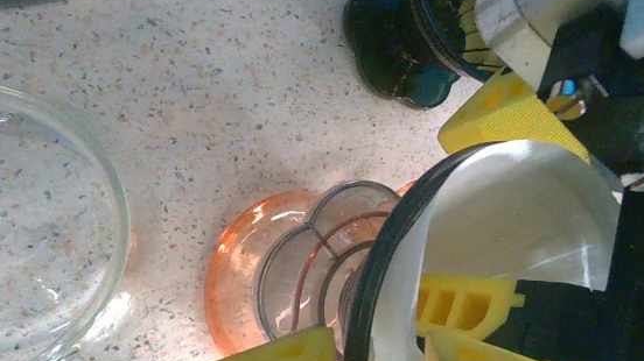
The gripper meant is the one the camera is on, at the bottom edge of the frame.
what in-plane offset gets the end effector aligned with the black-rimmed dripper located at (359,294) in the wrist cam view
0.004 m to the left, then 0.010 m up
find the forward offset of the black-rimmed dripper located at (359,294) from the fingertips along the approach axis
0.006 m
